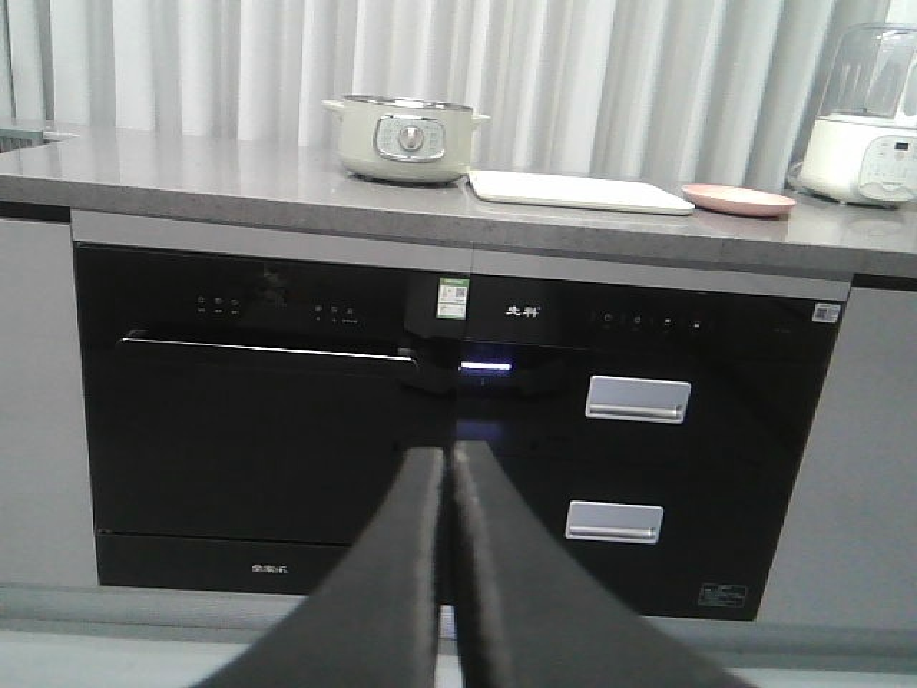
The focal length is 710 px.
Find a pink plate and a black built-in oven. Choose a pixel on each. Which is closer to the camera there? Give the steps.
Pink plate: at (724, 199), depth: about 128.9 cm
Black built-in oven: at (262, 390), depth: about 111.5 cm
Compare the depths: 111.5 < 128.9
Answer: black built-in oven
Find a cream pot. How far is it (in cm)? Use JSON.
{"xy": [399, 139], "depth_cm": 117.1}
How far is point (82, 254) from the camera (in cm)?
103.5
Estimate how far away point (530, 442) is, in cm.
117.5
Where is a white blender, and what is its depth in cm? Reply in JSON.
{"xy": [861, 154], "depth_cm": 139.2}
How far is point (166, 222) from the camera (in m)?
1.024
